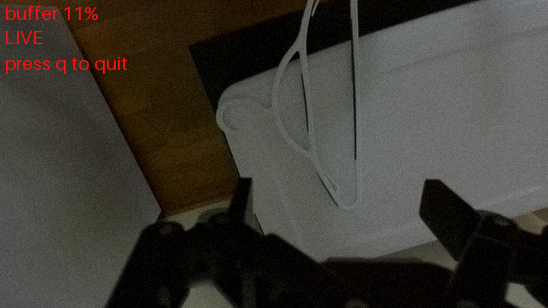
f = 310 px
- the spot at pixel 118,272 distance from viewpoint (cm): 85.1
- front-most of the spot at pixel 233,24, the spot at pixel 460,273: spot at pixel 460,273
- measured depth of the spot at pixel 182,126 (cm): 111.3
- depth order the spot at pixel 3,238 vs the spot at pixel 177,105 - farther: spot at pixel 177,105
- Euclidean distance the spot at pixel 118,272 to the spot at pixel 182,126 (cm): 50.4
